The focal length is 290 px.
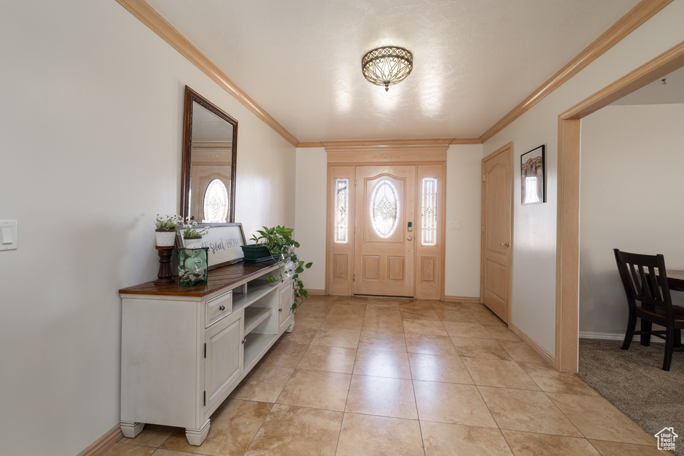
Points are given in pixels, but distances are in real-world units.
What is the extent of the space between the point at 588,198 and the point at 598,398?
2.14 m

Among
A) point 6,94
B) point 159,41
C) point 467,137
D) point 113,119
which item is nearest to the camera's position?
point 6,94

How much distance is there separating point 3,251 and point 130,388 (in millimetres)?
967

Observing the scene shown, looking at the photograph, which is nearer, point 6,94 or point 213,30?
point 6,94

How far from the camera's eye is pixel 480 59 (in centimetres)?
234

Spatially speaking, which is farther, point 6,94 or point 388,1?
point 388,1

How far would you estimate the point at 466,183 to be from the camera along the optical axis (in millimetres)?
4609

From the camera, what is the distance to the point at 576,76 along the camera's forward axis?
2338 millimetres

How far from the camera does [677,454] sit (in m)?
1.60

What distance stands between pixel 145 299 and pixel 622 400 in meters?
3.25

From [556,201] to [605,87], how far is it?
0.92 meters

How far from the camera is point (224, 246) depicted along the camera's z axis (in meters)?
2.75

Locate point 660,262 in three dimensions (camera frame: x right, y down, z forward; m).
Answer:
(2.68, 0.29, 2.45)

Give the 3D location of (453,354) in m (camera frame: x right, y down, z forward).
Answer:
(1.08, 1.22, 2.80)

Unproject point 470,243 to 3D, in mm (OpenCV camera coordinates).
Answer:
(2040, 244, 4609)

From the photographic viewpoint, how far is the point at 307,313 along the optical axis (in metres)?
3.99

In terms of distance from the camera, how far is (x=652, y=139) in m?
3.14

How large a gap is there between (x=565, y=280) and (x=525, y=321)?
2.95ft

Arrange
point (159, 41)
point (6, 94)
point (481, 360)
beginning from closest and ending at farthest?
point (6, 94) < point (159, 41) < point (481, 360)

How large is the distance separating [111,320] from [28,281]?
472 mm

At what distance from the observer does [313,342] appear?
3.06 m

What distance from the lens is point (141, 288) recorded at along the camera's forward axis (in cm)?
165

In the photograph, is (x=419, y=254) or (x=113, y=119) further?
(x=419, y=254)
